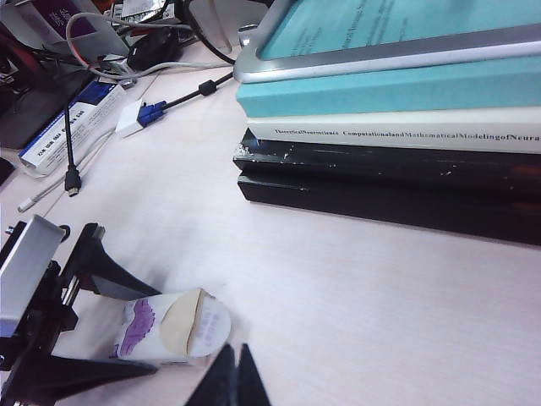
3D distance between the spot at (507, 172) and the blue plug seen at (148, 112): 0.467 metres
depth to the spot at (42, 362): 0.263 metres
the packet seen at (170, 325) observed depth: 0.286 metres
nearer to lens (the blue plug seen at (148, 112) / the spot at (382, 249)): The spot at (382, 249)
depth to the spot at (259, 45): 0.335 metres
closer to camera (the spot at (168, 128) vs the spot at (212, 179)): The spot at (212, 179)
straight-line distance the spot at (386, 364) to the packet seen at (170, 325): 0.155 metres
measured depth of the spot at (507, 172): 0.228 metres
